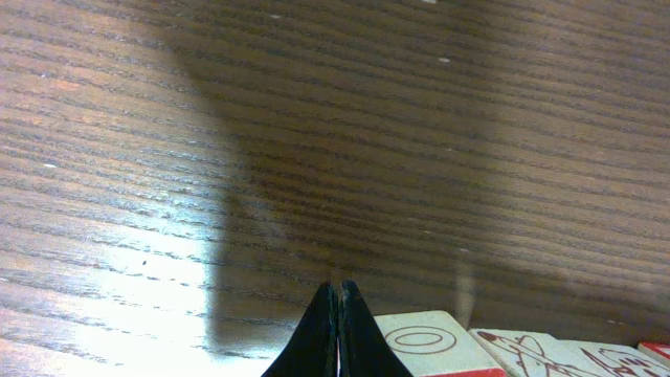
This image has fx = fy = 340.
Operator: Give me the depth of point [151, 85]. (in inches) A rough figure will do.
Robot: Close to 4 in.
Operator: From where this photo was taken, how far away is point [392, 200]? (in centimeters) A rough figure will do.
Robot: It's 10 cm away.
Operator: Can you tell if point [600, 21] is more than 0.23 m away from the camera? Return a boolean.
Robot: false
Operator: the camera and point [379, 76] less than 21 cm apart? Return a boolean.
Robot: true
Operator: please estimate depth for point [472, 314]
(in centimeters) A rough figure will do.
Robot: Approximately 11 cm.
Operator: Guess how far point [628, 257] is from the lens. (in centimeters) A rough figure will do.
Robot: Estimated at 11 cm.
